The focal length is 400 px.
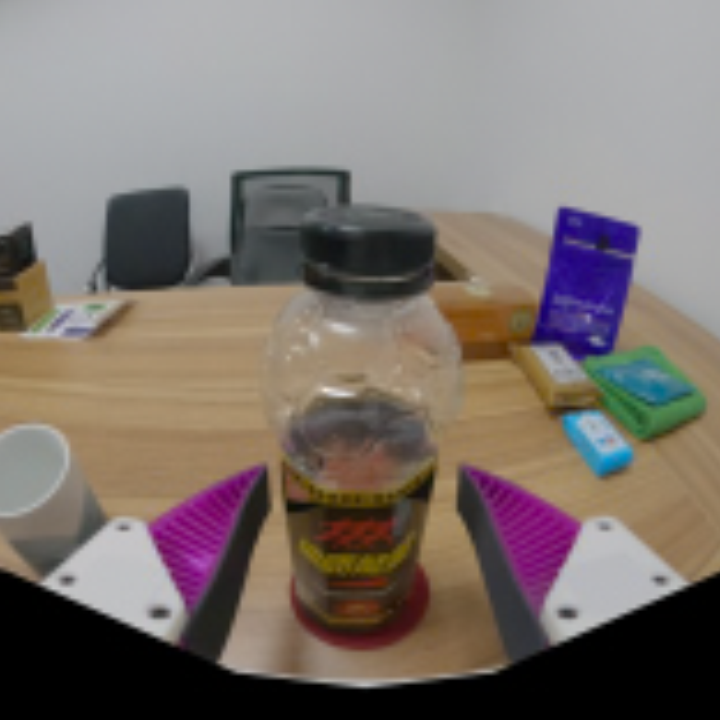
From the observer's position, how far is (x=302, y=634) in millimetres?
204

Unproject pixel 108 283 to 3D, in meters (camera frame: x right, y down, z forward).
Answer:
(-1.000, -0.277, 1.352)

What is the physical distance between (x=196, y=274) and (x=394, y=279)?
1284mm

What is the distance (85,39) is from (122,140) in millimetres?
620

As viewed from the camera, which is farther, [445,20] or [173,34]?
[445,20]

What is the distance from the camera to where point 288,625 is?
0.686ft

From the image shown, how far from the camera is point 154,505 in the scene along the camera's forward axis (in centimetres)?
28.0

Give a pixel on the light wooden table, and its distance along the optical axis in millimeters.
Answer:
[126, 385], 414 millimeters

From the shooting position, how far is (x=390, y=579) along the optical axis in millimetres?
167

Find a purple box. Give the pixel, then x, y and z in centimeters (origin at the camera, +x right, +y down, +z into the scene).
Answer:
[588, 279], at (30.6, -10.2, 47.0)

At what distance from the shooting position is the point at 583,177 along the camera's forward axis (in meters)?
0.978

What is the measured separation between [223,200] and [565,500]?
1654 millimetres

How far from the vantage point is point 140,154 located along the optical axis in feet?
4.474

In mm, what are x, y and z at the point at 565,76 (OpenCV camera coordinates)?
(660, -887, 915)

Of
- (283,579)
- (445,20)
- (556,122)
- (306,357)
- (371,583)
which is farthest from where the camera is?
(445,20)

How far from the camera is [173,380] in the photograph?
43.0cm

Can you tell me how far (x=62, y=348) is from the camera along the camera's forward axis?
1.540 ft

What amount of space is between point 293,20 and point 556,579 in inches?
73.20

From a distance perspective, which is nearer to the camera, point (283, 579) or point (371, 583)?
point (371, 583)

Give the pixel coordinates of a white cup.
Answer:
[30,496]

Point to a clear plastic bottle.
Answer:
(362, 445)
